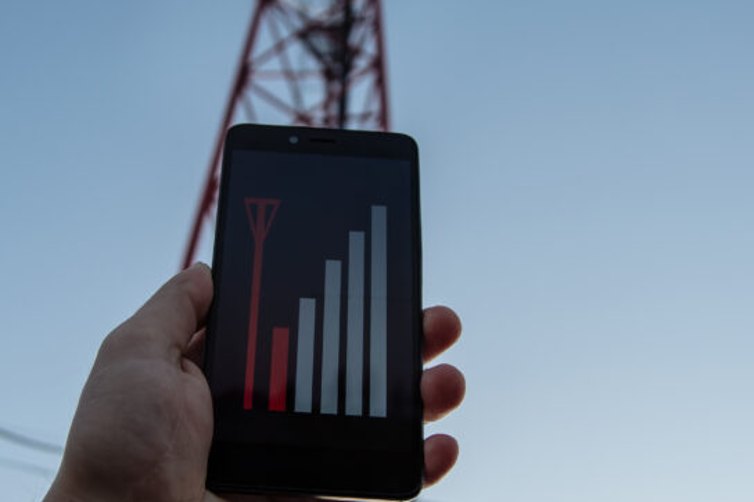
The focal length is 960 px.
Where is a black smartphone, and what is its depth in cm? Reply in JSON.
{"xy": [316, 315], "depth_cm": 37.0}
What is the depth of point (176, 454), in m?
0.317
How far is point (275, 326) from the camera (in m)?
0.368
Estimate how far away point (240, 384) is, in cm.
35.7
